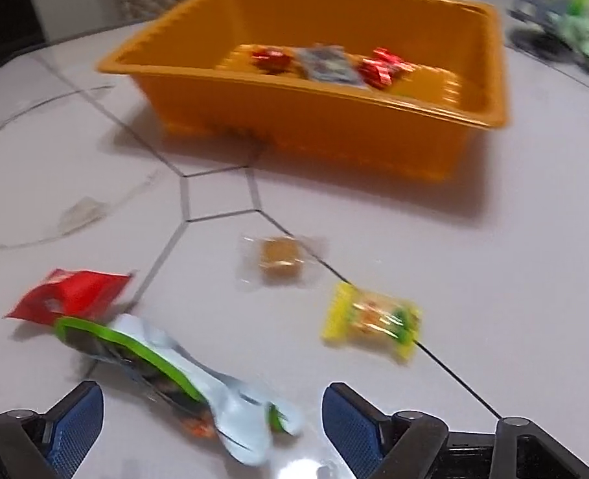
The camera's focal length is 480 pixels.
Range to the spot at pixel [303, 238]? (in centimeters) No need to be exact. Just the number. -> 28
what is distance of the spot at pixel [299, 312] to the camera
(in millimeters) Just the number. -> 247
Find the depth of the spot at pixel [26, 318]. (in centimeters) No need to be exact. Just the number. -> 23
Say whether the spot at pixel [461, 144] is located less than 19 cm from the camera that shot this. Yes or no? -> no
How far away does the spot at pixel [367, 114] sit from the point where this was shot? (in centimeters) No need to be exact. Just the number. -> 28
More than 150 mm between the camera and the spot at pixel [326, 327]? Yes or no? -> yes
